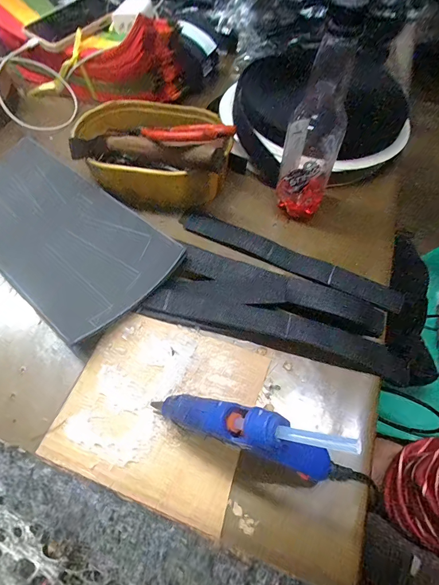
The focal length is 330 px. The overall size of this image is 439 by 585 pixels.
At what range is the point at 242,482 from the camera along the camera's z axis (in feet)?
0.850

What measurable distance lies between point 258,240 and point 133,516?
28.3 centimetres

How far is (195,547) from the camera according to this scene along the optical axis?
23.1 centimetres

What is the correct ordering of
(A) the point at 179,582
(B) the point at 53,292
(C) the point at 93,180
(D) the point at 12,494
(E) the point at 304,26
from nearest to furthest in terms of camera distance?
(A) the point at 179,582, (D) the point at 12,494, (B) the point at 53,292, (C) the point at 93,180, (E) the point at 304,26

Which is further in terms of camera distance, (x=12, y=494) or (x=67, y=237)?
(x=67, y=237)

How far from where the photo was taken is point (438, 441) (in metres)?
0.381

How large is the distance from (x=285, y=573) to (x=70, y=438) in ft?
0.622

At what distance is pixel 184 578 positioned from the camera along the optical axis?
22.1cm

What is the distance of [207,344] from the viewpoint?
1.038 feet

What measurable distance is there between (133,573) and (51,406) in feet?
0.469

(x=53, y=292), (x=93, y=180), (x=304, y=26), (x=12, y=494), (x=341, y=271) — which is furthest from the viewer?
(x=304, y=26)

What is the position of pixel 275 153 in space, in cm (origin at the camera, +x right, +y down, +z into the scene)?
(7.0, -17.6, 41.2)

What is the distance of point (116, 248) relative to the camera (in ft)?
1.156

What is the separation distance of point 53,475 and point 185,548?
11.3 centimetres

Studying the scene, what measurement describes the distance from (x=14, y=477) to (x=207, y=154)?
326 millimetres

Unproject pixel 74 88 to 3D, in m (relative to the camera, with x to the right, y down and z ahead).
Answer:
(-0.227, -0.320, 0.512)

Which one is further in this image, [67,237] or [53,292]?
[67,237]

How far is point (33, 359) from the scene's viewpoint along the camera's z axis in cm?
30.7

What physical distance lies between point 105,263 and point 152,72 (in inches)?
11.31

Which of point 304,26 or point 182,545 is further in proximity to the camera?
point 304,26

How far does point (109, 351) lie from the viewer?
30.9cm

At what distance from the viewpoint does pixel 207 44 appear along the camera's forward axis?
0.492 m

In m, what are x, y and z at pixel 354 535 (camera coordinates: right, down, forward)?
(0.100, 0.181, 0.243)
